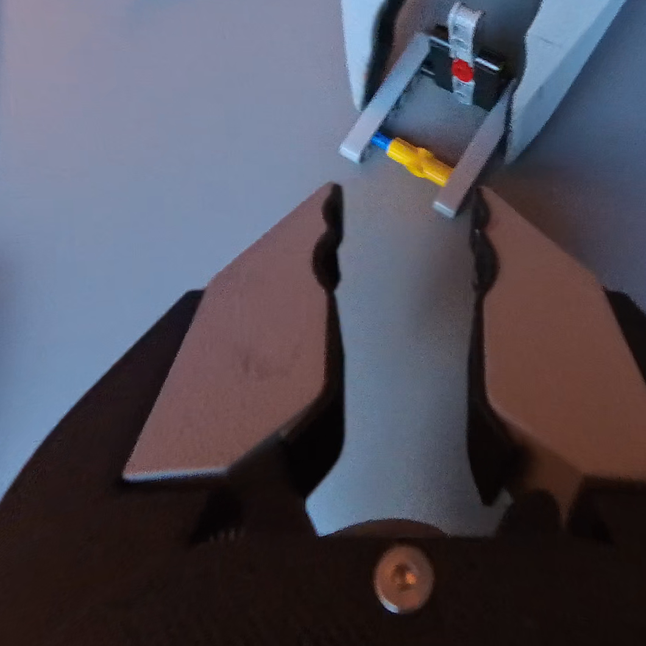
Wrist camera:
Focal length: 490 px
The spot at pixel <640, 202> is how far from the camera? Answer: 144 mm or so.
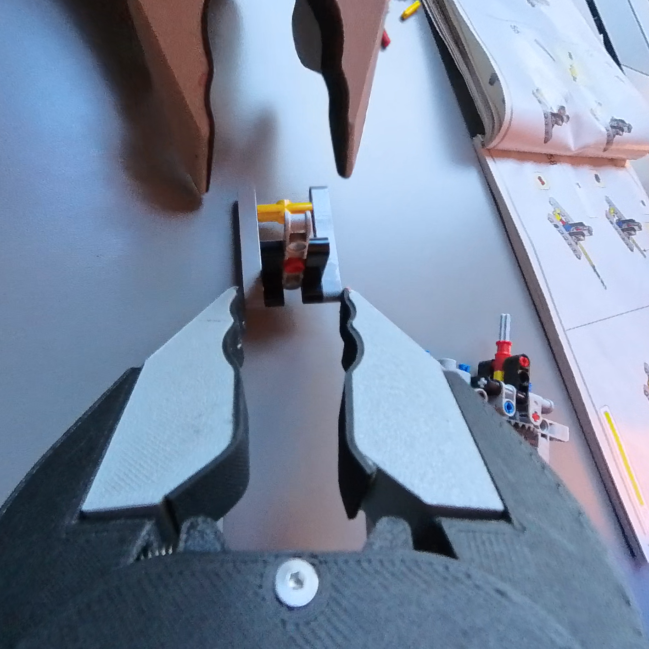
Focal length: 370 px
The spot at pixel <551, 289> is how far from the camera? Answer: 245 mm or so.
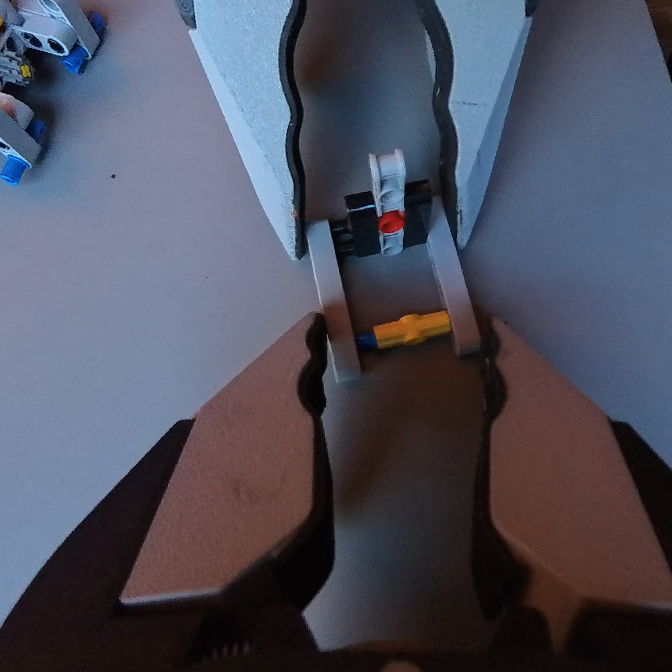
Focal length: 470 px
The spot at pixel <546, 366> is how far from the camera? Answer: 102 mm or so.
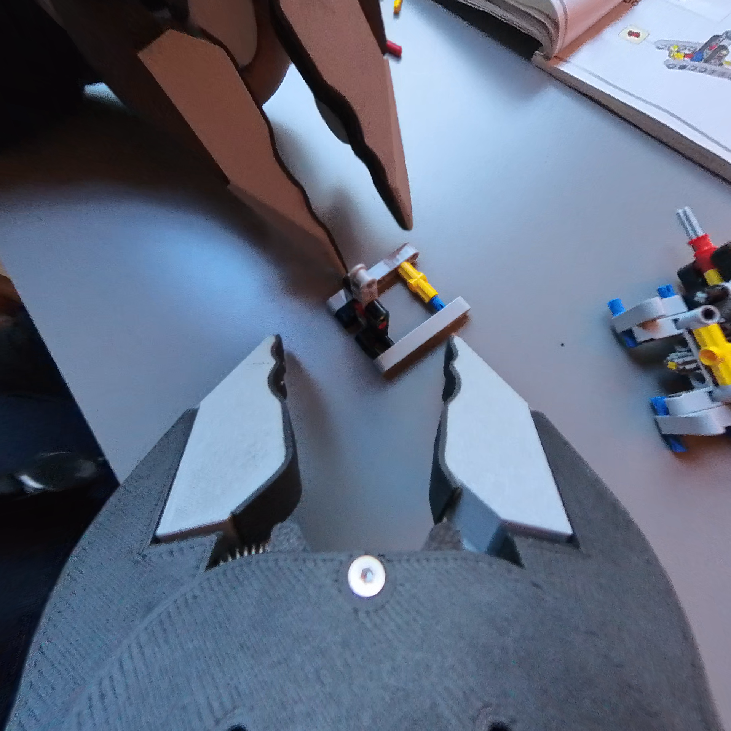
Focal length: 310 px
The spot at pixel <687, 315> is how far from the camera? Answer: 129 mm or so.
